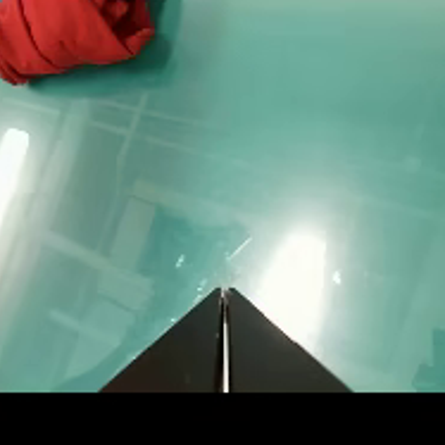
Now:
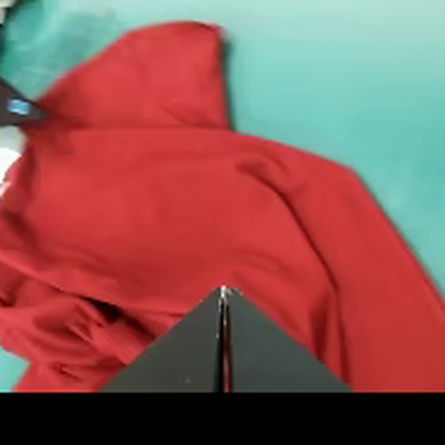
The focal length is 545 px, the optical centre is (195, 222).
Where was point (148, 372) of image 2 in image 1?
on the gripper
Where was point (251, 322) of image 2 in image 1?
on the gripper
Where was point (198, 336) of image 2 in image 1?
on the gripper
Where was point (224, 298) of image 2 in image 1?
on the gripper
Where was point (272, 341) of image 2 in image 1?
on the gripper
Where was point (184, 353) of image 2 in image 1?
on the gripper
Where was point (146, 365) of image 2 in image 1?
on the gripper
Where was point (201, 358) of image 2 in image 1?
on the gripper
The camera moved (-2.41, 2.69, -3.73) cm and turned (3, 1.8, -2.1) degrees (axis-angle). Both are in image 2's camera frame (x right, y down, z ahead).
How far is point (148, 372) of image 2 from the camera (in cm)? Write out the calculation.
Same point in image 1: it moves with the camera, so can't triangulate
Depth by eye ≈ 11.1 cm
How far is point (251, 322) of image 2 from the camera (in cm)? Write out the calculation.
Same point in image 1: it moves with the camera, so can't triangulate
Depth by eye ≈ 13.7 cm
